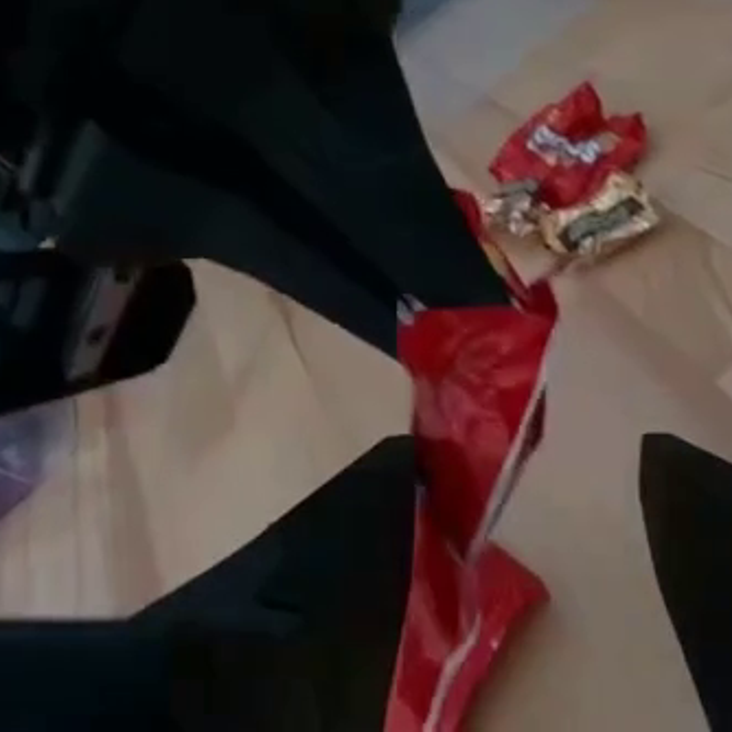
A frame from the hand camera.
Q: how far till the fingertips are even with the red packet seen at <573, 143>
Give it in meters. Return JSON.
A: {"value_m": 0.271}
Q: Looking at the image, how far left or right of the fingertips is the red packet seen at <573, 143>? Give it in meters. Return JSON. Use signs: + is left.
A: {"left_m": -0.049}
